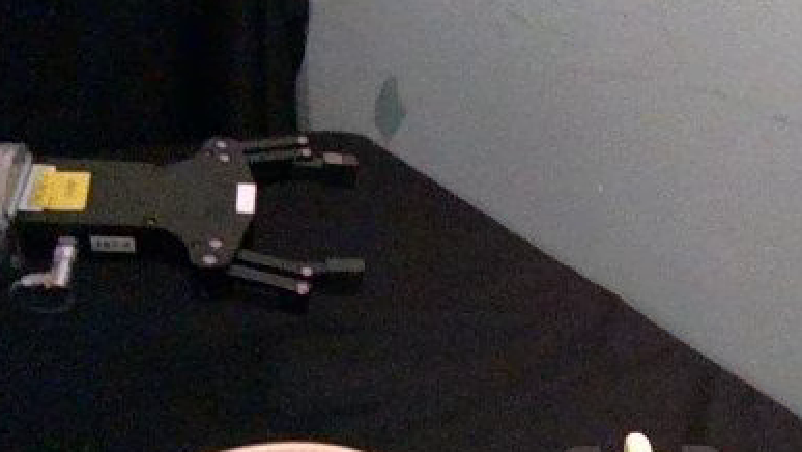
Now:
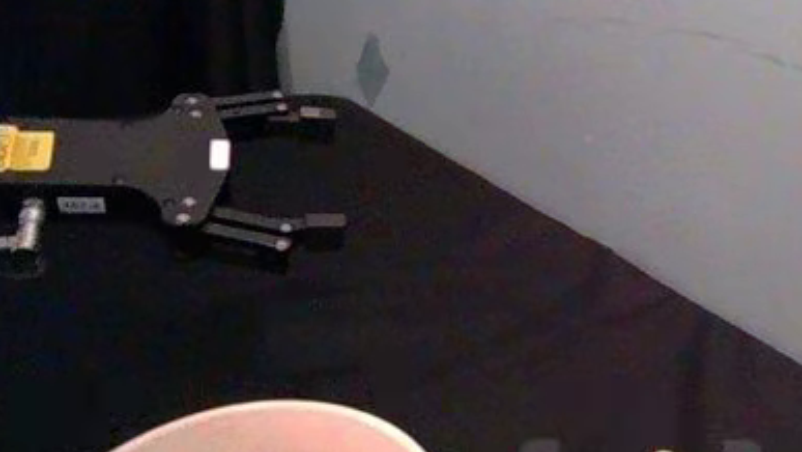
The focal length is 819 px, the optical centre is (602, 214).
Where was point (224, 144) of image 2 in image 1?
[250, 187]
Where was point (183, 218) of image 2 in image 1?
[209, 260]
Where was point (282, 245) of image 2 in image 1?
[303, 289]
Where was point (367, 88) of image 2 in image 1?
[384, 126]
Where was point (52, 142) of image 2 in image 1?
[88, 182]
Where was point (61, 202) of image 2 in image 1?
[94, 241]
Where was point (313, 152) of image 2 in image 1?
[331, 190]
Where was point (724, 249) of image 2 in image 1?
[730, 302]
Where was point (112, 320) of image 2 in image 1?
[132, 353]
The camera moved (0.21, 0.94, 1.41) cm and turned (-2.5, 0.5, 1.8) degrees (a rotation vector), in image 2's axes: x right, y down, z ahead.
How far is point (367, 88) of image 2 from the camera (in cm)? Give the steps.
Same point in image 1: (384, 126)
Lens distortion: small
Without the rotation = (384, 126) rotated by (2.5, -0.5, -1.8) degrees = (372, 96)
Disparity in y = 96 − 88 = 8 px, too small to triangulate
Depth by eye ≈ 86.7 cm
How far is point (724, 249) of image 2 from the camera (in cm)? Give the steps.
Same point in image 1: (730, 302)
Lens distortion: small
Without the rotation = (730, 302) rotated by (2.5, -0.5, -1.8) degrees = (724, 262)
Disparity in y = 262 − 249 = 13 px
Pixels from centre = 262 − 214 = 48 px
Depth = (focal length × move down − pixels from centre × move ahead) / disparity = (819 × 0.94 − 48 × 1.41) / 13 = (769.86 − 67.68) / 13 = 702.18 / 13 = 54.0 cm
